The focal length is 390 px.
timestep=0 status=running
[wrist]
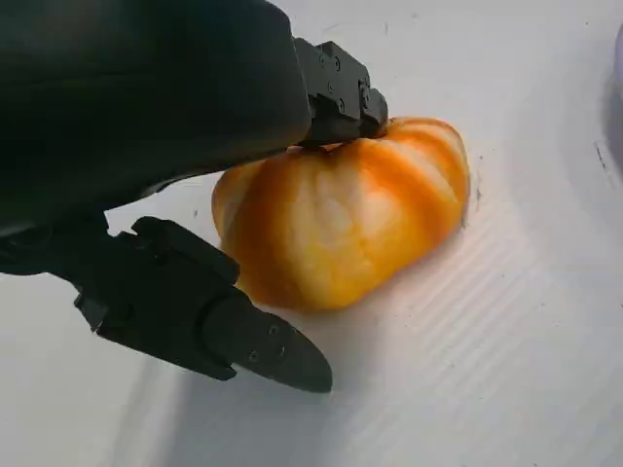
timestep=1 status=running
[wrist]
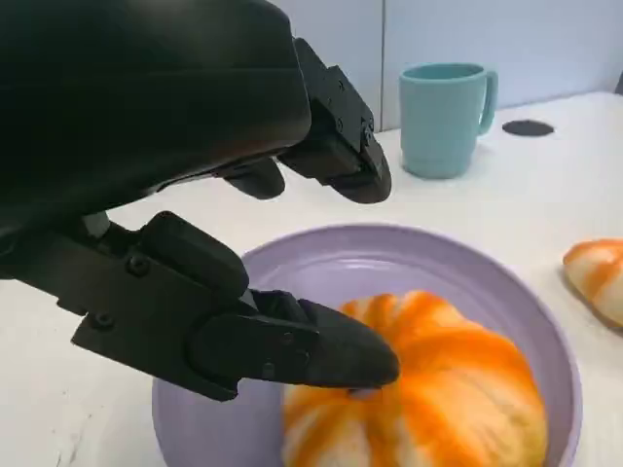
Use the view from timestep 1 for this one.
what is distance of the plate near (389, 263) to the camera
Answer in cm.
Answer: It's roughly 28.3 centimetres from the lens.
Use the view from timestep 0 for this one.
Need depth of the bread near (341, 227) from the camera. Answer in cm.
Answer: 13.7 centimetres or so.
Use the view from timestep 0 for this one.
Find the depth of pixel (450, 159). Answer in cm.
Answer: Pixel (450, 159) sits about 15.3 centimetres away.
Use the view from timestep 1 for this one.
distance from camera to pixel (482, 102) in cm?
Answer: Somewhere near 38.1 centimetres.
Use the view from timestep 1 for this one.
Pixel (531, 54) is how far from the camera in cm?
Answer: Looks like 55.5 centimetres.
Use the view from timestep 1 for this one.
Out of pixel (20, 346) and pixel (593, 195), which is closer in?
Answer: Pixel (20, 346) is closer to the camera.
